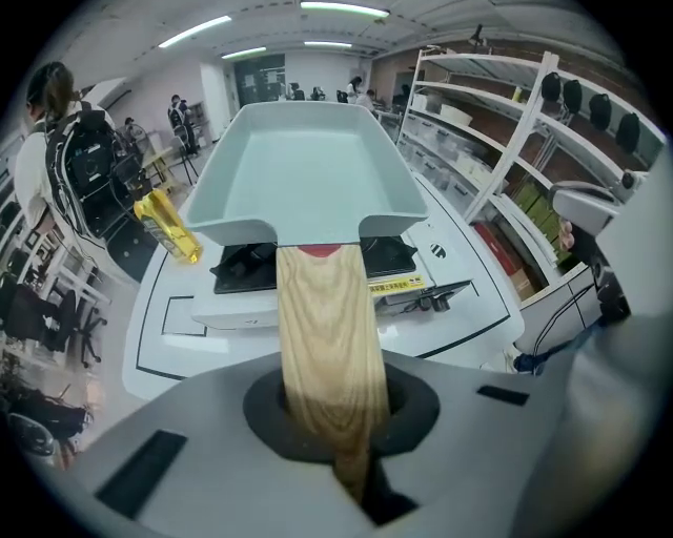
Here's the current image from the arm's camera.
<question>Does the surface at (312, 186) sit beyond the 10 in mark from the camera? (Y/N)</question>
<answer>N</answer>
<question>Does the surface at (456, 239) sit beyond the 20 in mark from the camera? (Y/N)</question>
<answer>N</answer>
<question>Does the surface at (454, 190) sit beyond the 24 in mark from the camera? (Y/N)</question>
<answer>Y</answer>
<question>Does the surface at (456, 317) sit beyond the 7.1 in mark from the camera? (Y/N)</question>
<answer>Y</answer>
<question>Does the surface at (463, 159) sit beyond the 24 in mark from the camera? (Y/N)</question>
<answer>Y</answer>
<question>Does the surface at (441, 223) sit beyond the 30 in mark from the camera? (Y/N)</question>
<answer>N</answer>
